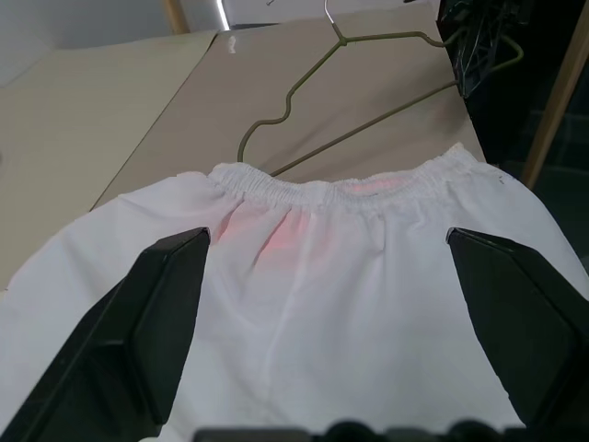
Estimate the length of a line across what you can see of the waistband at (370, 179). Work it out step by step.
Real size ≈ 19.3 cm
Edges: (231, 191), (467, 171)
Apparent size = √((467 - 231)² + (191 - 171)²) = 237 px
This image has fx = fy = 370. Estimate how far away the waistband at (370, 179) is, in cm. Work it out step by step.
Depth = focal length × real size / apparent size = 370 × 19.3 / 237 = 30.1 cm
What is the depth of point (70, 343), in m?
0.061
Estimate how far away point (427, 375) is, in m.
0.200
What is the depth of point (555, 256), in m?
0.233
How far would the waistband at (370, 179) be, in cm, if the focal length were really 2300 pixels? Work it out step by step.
Depth = focal length × real size / apparent size = 2300 × 19.3 / 237 = 187.3 cm
